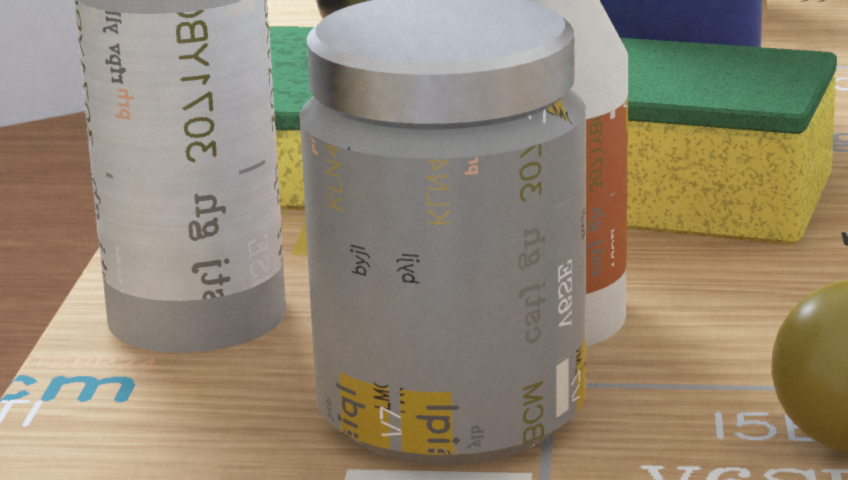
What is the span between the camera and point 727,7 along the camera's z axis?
0.636m

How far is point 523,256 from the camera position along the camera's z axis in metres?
0.437

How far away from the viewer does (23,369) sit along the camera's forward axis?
0.513 m

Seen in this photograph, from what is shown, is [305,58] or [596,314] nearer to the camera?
[596,314]

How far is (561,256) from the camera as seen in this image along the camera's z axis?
1.462 ft

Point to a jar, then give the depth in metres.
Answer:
[446,226], 0.429 metres

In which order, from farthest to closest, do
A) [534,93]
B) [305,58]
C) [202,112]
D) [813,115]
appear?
[305,58]
[813,115]
[202,112]
[534,93]

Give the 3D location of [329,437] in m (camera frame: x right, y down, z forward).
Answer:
(-0.023, 0.047, 0.473)

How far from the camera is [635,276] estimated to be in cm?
55.7

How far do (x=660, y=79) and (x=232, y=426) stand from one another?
18.7cm

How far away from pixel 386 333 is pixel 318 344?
2.7 centimetres

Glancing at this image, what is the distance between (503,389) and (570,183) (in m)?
0.049

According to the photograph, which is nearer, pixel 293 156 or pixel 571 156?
pixel 571 156

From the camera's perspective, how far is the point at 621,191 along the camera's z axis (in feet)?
1.672

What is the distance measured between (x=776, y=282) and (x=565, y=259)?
0.400ft

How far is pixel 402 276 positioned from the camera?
0.435 m

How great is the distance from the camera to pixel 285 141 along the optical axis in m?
0.603

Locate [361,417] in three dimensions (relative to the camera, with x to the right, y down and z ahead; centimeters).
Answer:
(-1.4, 4.1, 45.5)
